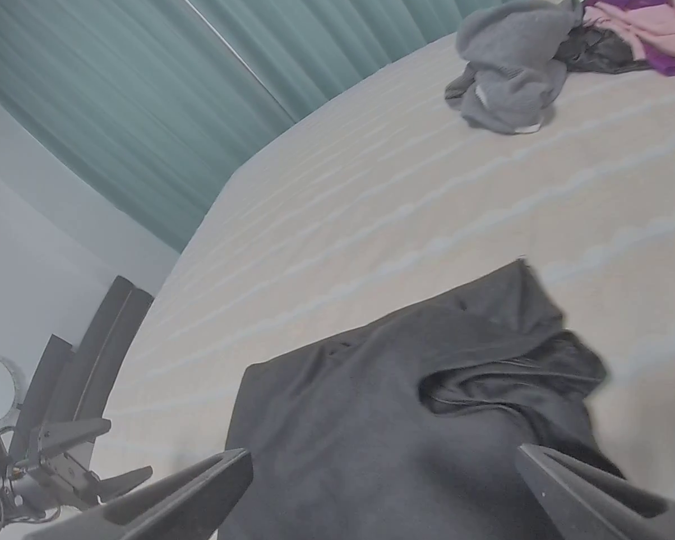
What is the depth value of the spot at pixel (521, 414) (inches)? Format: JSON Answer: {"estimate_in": 4.7}
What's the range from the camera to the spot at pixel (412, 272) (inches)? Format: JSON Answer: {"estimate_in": 9.9}
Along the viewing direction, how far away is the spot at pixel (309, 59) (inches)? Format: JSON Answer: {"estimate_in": 51.6}
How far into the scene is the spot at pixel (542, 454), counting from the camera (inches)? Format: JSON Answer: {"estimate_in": 2.5}
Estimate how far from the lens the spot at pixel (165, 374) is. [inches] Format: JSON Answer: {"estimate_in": 19.4}
